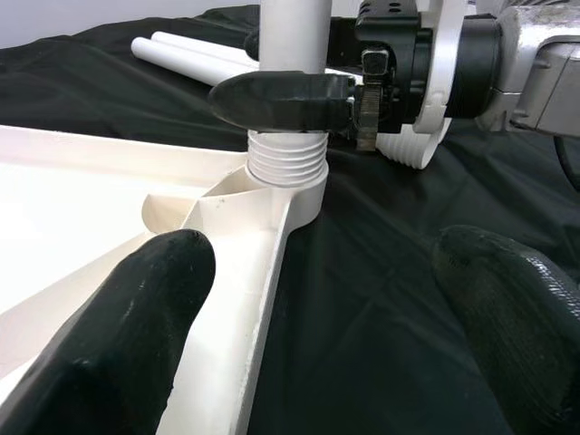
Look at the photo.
(1) Estimate the distance between the camera and the spot at (340, 407).
A. 0.166 meters
B. 0.084 meters
Solution: A
(2) How far off is the spot at (101, 61) from whoever took this picture?
A. 0.403 meters
B. 0.193 meters
Solution: A
(3) distance camera the spot at (101, 233)
A. 0.218 meters
B. 0.393 meters
Solution: A
(4) If I'm looking through this camera, how far away is the spot at (304, 199)?
A. 0.048 meters
B. 0.106 meters
C. 0.231 meters
Solution: C
(5) Compare the depth of the spot at (363, 132) and the spot at (161, 373); which is closer to the camera?
A. the spot at (161, 373)
B. the spot at (363, 132)
Solution: A
(6) Range to the spot at (480, 56)?
A. 0.168 meters
B. 0.086 meters
C. 0.044 meters
D. 0.023 meters
Solution: A
(7) Q: distance between the spot at (304, 199) and the spot at (101, 233)?
A. 0.057 meters
B. 0.124 meters
Solution: B
